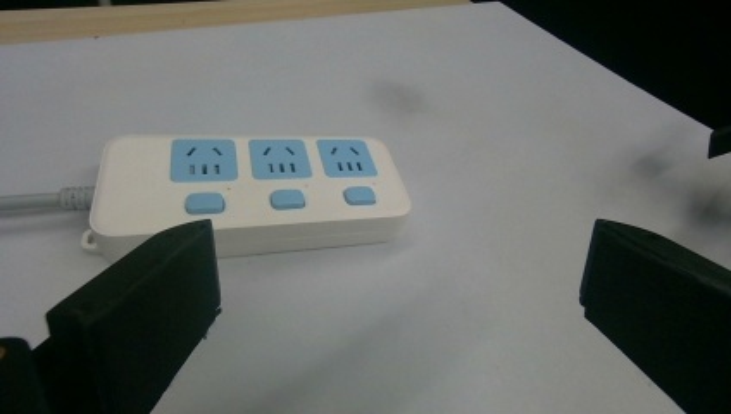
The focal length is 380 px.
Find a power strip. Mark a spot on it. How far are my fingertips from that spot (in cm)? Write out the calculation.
Where the fingertips would meet: pixel (397, 232), depth ≈ 11.4 cm
Power strip: pixel (297, 194), depth ≈ 20.7 cm
Forward = object depth - fingertip depth = 20.7 - 11.4 = 9.3 cm
Right of the fingertips ≈ -4.7 cm
Down from the fingertips ≈ -1.5 cm
Total distance = sqrt(forward^2 + right^2 + down^2) = sqrt(9.3^2 + (-4.7)^2 + (-1.5)^2) = 10.5 cm
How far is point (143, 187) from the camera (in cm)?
18.8
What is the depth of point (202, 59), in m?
0.319
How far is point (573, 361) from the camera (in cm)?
22.2
